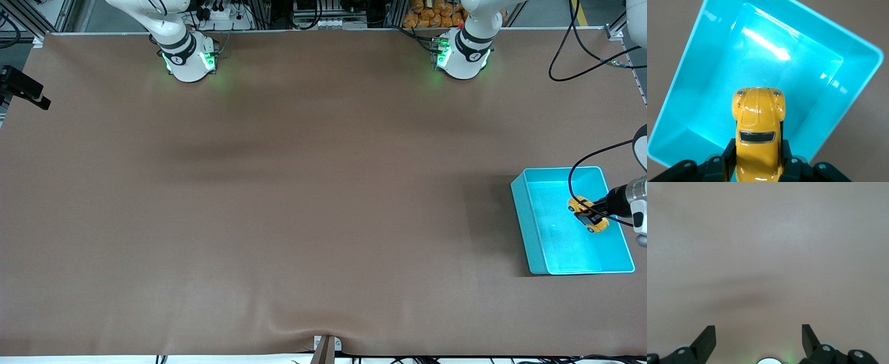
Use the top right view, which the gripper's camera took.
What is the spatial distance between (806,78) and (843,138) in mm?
155

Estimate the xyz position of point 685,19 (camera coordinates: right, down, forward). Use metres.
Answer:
(-0.163, -0.141, 0.309)

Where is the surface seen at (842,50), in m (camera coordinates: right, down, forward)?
(0.125, -0.068, 0.261)

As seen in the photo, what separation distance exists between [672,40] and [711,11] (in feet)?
0.476

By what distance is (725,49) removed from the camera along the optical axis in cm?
31.2

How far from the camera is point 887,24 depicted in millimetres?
280

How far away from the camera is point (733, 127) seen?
345 millimetres

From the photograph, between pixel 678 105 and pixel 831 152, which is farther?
pixel 831 152

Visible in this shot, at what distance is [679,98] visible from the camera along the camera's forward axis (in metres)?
0.268

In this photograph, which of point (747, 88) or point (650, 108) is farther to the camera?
point (650, 108)

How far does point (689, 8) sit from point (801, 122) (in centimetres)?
32.1

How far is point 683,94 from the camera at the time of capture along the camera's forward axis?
0.897 feet

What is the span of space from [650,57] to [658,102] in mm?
101

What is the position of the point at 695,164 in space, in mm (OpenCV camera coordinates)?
(-52, 53, 110)

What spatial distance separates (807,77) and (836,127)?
0.124 m

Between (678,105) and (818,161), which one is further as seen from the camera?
(818,161)

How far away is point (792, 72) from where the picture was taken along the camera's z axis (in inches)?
12.26

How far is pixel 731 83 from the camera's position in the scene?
32.5 cm

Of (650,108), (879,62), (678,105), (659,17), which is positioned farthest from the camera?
(650,108)

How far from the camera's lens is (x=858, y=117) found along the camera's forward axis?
0.317 meters

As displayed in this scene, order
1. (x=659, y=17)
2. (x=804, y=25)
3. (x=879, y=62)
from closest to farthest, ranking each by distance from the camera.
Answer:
(x=879, y=62)
(x=804, y=25)
(x=659, y=17)

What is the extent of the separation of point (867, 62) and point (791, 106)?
0.157 meters

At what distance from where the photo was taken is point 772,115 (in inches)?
5.18
